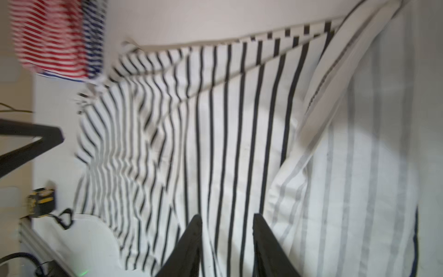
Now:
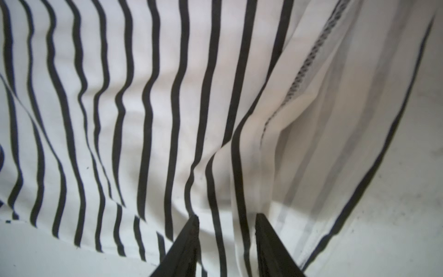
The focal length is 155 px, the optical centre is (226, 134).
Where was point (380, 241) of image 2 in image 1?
out of view
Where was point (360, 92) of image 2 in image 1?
[395, 253]
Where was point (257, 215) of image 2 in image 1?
on the gripper
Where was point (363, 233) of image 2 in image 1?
out of view
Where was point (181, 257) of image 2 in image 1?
on the gripper
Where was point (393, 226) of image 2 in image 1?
out of view
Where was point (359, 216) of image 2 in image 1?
out of view
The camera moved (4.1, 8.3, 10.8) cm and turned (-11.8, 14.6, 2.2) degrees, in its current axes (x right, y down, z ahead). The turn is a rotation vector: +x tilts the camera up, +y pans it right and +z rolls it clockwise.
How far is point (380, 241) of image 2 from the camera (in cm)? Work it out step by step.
Match in image 1: out of view, so can't triangulate
Depth ≈ 10.6 cm
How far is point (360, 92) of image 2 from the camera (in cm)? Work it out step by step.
Match in image 1: (395, 253)
Lens distortion: small, but non-square pixels can throw off triangulation
Depth ≈ 8.4 cm
